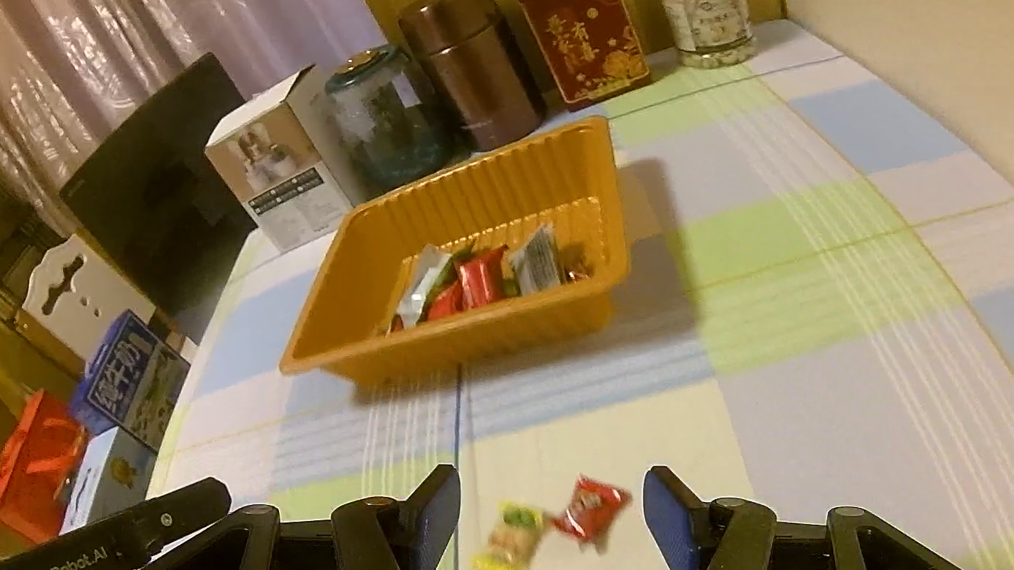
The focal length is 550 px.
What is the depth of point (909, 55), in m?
0.384
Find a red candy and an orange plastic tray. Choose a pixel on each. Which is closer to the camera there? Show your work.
Red candy: pixel (595, 505), depth ≈ 28.1 cm
Orange plastic tray: pixel (559, 175), depth ≈ 46.7 cm
Compare the depths: 28.1 < 46.7
Answer: red candy
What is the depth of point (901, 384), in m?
0.265
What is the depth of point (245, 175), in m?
0.561
